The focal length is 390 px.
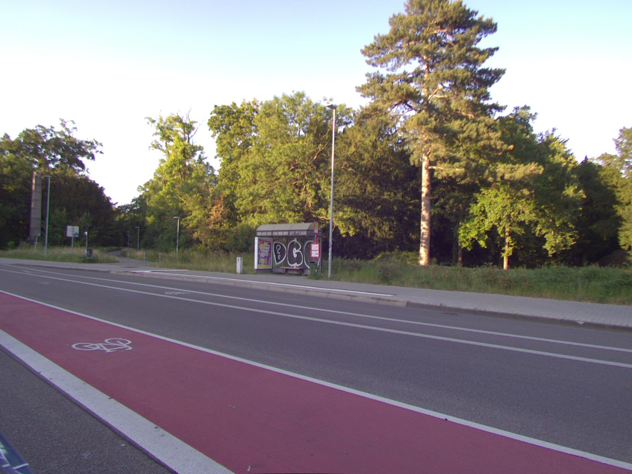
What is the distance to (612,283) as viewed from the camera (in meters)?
13.6

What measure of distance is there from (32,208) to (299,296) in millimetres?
57812

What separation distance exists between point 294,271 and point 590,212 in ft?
162

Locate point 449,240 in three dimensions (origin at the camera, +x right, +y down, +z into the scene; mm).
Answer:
(17093, 430, 51217)

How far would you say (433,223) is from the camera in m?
48.6

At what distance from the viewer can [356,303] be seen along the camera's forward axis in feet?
41.4

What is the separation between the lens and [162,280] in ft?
65.4

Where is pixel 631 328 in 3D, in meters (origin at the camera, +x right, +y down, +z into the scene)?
(6.90, 1.94, 8.90)

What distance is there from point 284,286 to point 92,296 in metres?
7.05

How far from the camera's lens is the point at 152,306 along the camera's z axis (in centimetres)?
1035

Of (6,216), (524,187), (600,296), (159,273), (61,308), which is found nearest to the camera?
(61,308)

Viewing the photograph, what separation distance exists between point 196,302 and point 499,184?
36.6 m

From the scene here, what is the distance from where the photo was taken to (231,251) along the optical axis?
36.6 metres

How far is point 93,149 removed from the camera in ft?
219

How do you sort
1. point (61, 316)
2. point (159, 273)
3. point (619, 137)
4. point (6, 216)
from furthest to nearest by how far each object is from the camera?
point (6, 216), point (619, 137), point (159, 273), point (61, 316)

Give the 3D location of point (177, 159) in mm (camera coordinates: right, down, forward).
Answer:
(-18530, -10024, 51965)

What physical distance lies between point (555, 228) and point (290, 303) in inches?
1451

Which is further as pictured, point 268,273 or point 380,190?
point 380,190

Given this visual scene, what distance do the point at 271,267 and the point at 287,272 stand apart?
4.35 feet

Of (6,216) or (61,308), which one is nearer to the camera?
(61,308)

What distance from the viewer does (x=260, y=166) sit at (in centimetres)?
3638

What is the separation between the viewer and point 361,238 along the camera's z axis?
159ft
